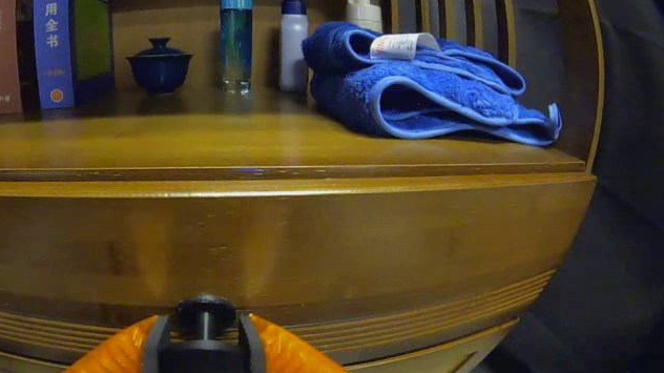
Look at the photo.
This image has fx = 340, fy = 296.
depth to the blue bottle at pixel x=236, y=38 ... 0.322 meters
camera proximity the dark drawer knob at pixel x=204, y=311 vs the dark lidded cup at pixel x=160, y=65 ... The dark drawer knob
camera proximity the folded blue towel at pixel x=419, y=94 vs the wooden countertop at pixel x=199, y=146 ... The wooden countertop
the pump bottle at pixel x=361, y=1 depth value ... 0.353 meters
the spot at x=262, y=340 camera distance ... 0.111 meters
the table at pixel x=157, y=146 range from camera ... 0.142 meters
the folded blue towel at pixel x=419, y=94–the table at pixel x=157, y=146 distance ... 0.150 meters
